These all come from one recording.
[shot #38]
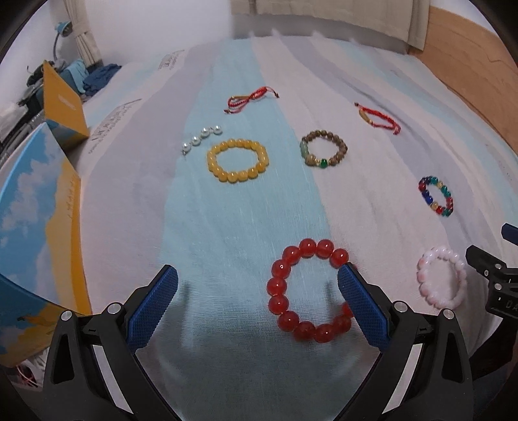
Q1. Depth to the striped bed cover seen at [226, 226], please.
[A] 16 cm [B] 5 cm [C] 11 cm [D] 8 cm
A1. [A]

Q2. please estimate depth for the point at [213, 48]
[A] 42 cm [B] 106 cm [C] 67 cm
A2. [C]

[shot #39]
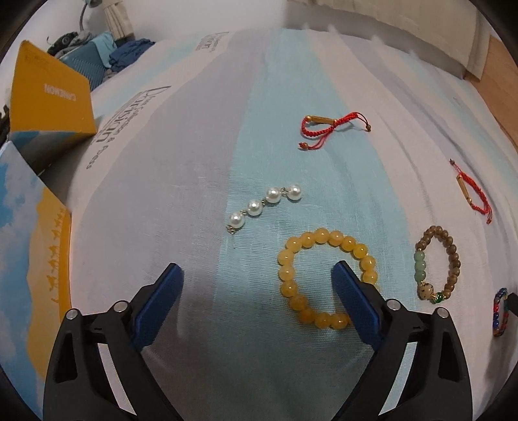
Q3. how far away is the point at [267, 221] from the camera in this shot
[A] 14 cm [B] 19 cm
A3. [A]

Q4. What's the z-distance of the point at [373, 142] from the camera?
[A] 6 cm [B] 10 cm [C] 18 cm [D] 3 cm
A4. [C]

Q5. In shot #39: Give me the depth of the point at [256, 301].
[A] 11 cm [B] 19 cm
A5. [A]

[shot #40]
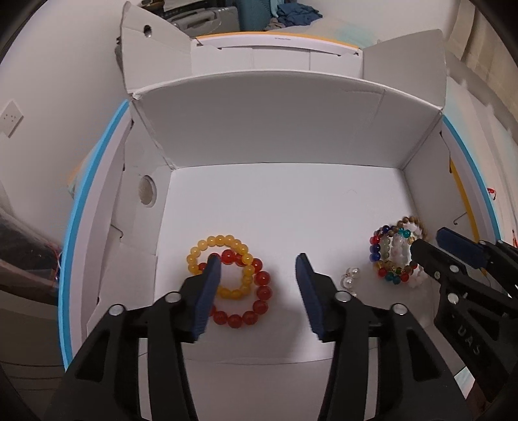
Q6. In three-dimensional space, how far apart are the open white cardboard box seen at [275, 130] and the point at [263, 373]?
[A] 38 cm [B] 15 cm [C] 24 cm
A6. [C]

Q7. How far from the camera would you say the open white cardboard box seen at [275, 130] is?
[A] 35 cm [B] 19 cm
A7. [B]

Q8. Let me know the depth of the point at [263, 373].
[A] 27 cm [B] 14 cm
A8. [B]

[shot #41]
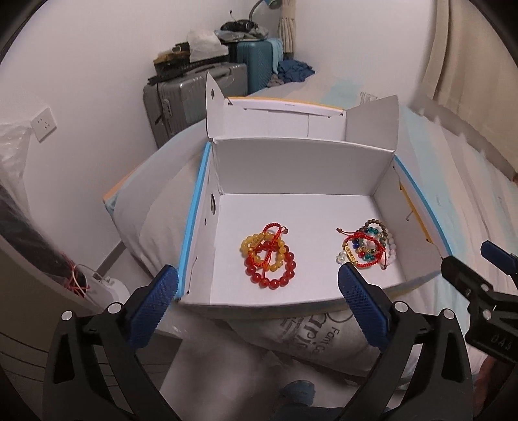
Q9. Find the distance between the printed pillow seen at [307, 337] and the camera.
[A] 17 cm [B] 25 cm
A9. [B]

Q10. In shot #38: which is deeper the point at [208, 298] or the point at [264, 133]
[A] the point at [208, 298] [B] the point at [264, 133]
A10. [B]

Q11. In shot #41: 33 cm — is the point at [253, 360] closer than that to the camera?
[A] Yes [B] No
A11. [B]

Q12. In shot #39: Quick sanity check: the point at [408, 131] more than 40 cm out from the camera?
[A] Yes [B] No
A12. [B]

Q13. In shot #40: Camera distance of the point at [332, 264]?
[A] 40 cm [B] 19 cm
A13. [B]

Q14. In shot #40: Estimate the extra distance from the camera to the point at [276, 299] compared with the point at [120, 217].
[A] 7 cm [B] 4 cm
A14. [B]

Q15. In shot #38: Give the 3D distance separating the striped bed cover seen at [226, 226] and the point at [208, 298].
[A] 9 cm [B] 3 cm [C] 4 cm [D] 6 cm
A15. [D]

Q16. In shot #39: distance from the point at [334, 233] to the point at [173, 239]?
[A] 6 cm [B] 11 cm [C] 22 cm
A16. [B]

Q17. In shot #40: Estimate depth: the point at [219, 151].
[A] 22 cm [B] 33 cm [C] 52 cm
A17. [A]

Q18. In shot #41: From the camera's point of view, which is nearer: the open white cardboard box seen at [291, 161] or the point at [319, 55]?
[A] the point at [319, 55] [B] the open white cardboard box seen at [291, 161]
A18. [B]

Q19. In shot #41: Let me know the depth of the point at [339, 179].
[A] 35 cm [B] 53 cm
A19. [A]

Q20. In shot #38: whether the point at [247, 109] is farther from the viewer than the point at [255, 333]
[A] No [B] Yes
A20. [B]

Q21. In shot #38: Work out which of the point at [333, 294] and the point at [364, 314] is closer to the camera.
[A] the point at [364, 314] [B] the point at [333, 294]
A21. [A]

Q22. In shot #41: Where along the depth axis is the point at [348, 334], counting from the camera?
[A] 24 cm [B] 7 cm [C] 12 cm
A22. [A]

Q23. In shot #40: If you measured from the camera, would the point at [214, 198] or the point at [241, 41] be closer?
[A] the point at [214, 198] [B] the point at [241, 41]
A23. [A]

